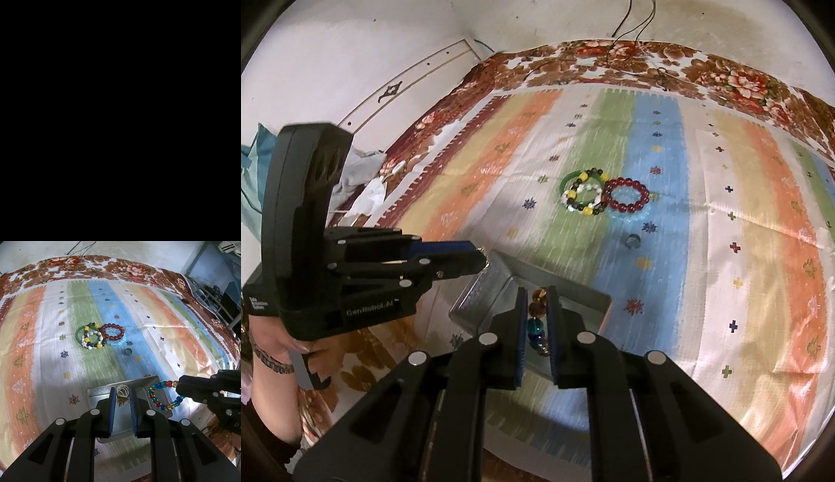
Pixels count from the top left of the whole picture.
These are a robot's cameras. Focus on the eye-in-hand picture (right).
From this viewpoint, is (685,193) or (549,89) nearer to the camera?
(685,193)

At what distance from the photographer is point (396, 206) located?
1.532ft

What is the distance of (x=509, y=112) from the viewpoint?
586 millimetres

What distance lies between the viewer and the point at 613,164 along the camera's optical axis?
37.1 cm

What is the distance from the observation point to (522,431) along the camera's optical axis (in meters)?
0.192

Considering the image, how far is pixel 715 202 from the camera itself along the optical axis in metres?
0.279

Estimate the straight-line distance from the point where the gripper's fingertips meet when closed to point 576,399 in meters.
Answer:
0.157

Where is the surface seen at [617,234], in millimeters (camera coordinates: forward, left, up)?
(302, -109, 8)

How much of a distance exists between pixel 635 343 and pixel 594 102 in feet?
1.861

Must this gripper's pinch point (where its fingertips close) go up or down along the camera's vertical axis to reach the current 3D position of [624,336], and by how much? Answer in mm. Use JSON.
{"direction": "down", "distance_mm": 70}

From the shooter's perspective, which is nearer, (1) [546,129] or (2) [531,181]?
(2) [531,181]

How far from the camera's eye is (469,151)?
0.514 m

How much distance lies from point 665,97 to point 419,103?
38.90 inches

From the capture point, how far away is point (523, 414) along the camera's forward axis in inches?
8.01

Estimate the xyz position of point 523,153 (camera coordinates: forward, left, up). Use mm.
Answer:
(447, 29, 178)

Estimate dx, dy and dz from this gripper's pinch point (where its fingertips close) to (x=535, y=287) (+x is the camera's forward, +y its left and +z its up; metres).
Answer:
(0.147, 0.003, -0.021)

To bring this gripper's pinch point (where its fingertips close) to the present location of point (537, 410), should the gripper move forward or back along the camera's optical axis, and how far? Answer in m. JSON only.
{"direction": "forward", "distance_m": 0.073}

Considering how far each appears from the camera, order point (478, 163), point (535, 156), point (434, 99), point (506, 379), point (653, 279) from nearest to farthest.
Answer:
point (506, 379) < point (653, 279) < point (535, 156) < point (478, 163) < point (434, 99)

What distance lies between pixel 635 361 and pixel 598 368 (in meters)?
0.016

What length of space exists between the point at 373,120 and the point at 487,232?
84.4cm

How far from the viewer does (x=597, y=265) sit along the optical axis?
0.284 meters

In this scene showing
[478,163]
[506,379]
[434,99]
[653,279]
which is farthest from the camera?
[434,99]

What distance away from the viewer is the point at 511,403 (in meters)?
0.213

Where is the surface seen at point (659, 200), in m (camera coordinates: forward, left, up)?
(0.310, -0.186, 0.061)

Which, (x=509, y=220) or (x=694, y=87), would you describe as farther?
(x=694, y=87)

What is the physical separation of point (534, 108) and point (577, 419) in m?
0.674

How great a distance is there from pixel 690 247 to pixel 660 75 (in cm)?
70.9
